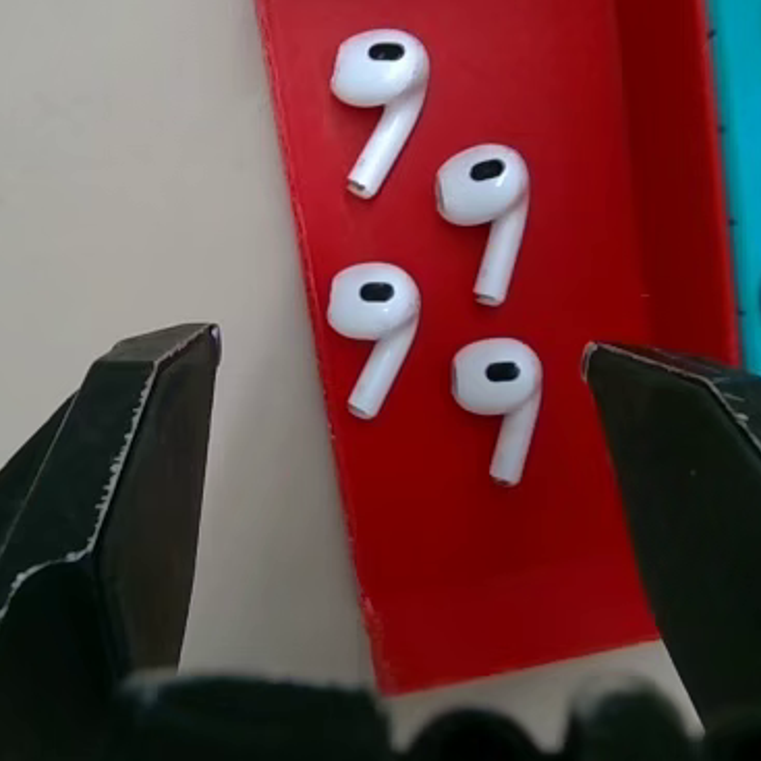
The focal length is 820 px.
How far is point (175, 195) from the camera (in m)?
0.164
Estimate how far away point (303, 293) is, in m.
0.167
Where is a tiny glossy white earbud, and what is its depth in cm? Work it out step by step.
Position in the image: (496, 372)
Edges: (469, 411), (538, 411)
Size in pixels = 538 - 469 = 69 px
Physical size: about 1.4 cm
Distance from the camera = focal length * physical size / size in pixels = 820 * 1.4 / 69 = 16.6 cm
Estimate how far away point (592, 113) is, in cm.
16.3
